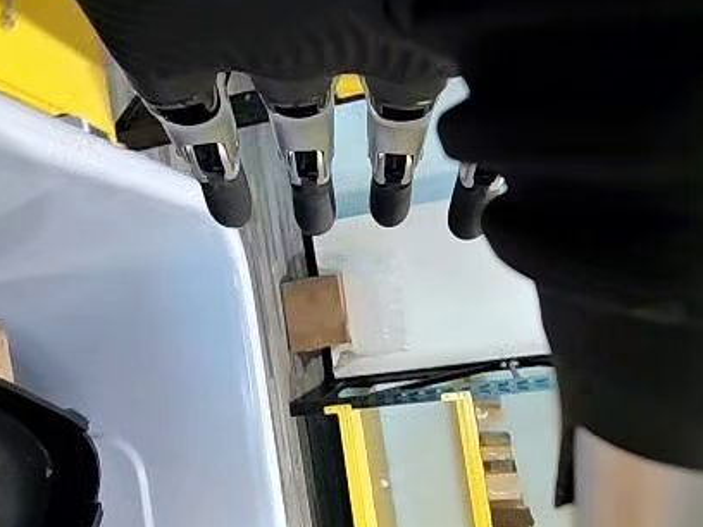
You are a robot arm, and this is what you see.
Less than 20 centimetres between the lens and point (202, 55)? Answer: yes
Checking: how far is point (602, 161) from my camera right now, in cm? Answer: Depth: 5.1 centimetres.
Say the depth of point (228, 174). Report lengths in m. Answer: Estimated at 0.161 metres.
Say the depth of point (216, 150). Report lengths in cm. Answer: Point (216, 150) sits about 14.9 centimetres away.
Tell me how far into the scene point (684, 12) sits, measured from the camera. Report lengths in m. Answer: It's about 0.046 metres away.
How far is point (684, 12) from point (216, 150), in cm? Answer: Best guess: 12.0 centimetres.
